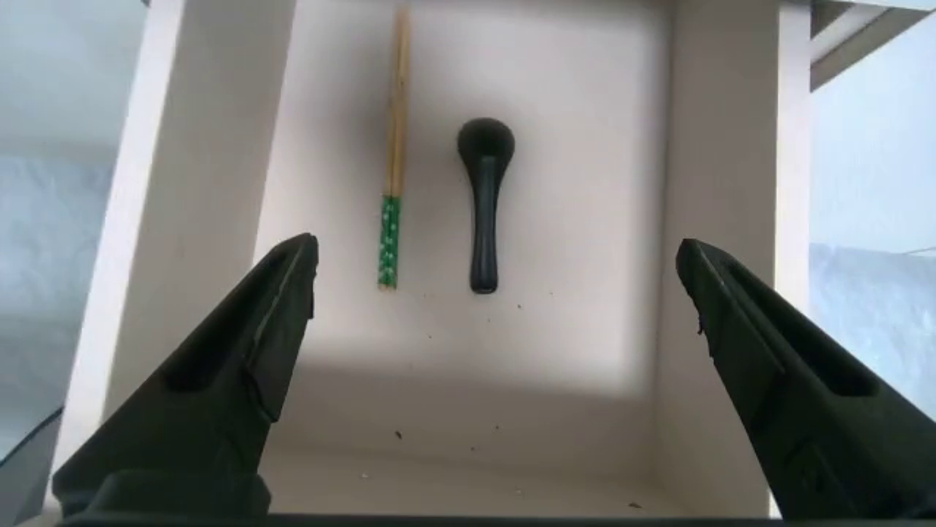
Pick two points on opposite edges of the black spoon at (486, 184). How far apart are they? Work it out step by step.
Physical size ≈ 14.3 cm
Opposite edges: (486, 119), (486, 293)
Apparent size = 293 - 119 = 174 px
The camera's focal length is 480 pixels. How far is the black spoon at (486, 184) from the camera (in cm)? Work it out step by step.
Distance from the camera = focal length × physical size / apparent size = 480 × 14.3 / 174 = 39.4 cm
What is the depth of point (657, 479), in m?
0.36
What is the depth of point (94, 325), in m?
0.23
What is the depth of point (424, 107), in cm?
41.8
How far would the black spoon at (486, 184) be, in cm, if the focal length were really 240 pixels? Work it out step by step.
Distance from the camera = focal length × physical size / apparent size = 240 × 14.3 / 174 = 19.7 cm
